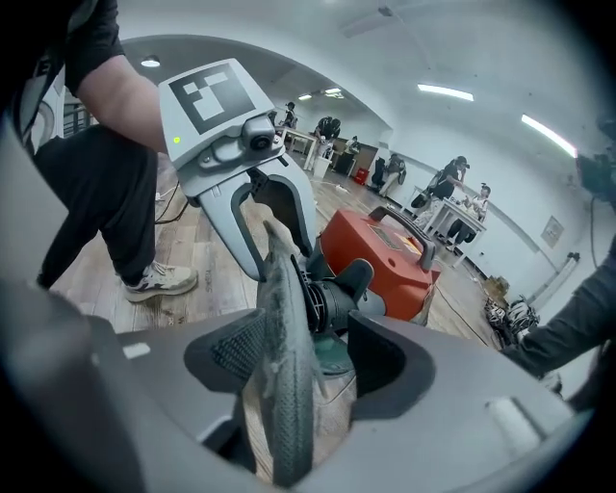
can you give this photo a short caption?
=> handheld grippers at work in a busy room
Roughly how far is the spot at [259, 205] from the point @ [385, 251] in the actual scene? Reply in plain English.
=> The distance separating the spot at [259, 205] and the point @ [385, 251] is roughly 104 cm.
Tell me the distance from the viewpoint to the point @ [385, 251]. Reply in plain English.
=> The point @ [385, 251] is at a depth of 19 cm.
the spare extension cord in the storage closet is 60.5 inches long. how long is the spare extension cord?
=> 60.5 inches
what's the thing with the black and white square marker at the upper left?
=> it's another robotic gripper, with a pale grey body and two jaws.
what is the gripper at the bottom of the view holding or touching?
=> it has a long, grey, textured object between its jaws.
